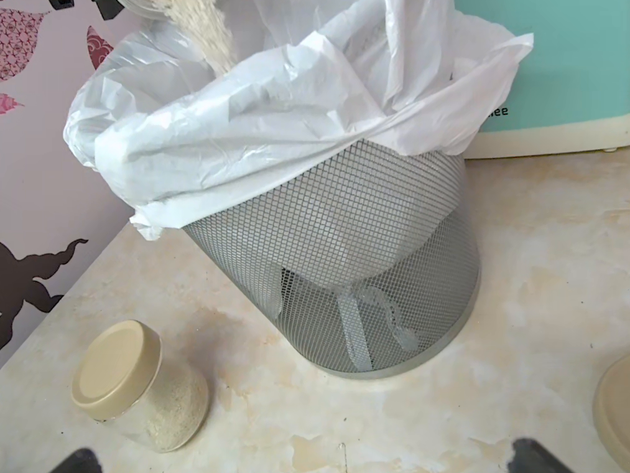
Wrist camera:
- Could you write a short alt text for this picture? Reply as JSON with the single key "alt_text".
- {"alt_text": "Pale grains pouring into a lined mesh wastebasket on a cream marbled surface, with a small lidded jar nearby."}
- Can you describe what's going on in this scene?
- Pale grains are being poured from a clear container into a grey mesh wastebasket lined with a plastic bag. A small jar with a beige lid stands nearby on a marbled cream surface. Behind them are a mint-green object and a pinkish wall with dark and floral decorations.
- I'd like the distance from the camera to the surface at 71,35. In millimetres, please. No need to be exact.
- ~713mm
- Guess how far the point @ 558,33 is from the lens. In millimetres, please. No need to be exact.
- ~374mm
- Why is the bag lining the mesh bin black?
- It isn't black; the bag is white.
